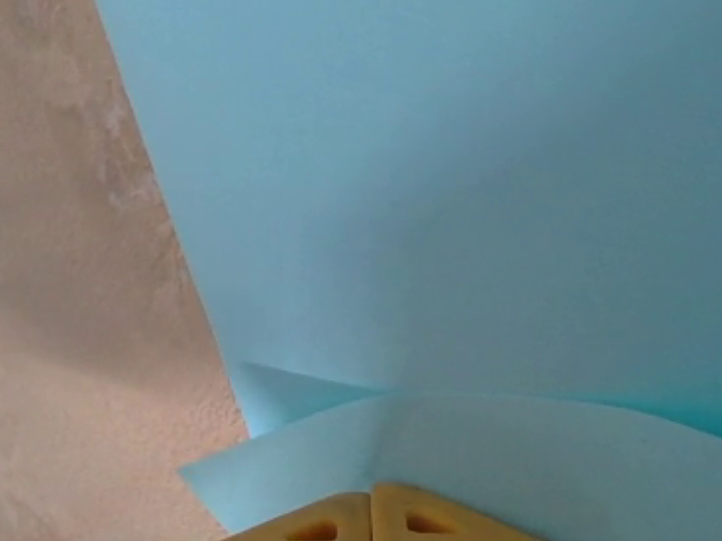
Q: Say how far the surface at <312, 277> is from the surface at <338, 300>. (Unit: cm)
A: 0.4 cm
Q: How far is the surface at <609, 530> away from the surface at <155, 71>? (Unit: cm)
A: 7.5 cm
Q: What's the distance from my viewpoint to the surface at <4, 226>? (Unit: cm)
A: 15.3 cm
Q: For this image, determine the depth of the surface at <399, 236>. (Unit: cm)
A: 7.8 cm
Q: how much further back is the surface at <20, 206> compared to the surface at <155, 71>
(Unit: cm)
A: 4.6 cm
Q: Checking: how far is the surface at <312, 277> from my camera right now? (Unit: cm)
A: 9.0 cm
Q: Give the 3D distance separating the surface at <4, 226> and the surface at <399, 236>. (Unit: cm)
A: 10.6 cm
